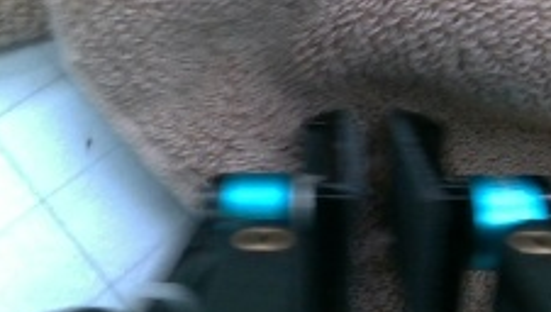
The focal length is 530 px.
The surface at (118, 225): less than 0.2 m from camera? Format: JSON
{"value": true}

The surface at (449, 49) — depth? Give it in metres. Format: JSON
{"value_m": 0.085}

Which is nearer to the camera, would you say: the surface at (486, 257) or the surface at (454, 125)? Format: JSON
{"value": "surface at (486, 257)"}

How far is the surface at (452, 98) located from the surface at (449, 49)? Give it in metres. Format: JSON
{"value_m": 0.010}

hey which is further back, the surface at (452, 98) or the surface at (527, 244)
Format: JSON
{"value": "surface at (452, 98)"}

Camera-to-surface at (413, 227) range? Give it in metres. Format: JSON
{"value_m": 0.080}

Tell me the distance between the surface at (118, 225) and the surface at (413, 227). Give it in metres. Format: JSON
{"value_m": 0.061}

